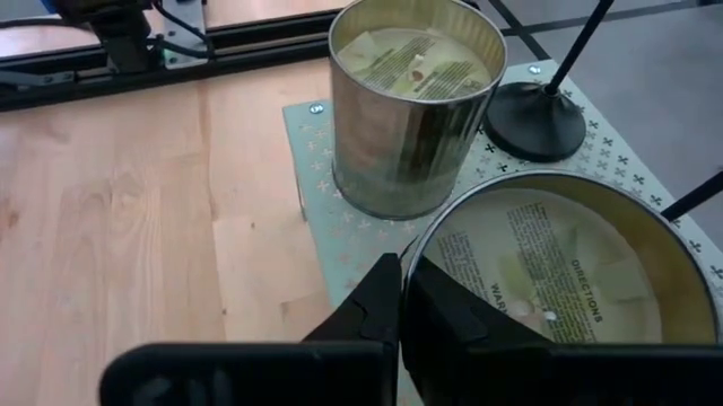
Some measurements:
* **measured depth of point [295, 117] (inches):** 9.5
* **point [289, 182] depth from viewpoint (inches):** 15.0
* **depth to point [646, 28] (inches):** 79.9
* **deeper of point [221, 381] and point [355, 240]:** point [355, 240]
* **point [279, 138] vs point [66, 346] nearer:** point [66, 346]
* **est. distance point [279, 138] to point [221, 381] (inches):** 15.5
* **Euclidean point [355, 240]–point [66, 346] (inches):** 10.7
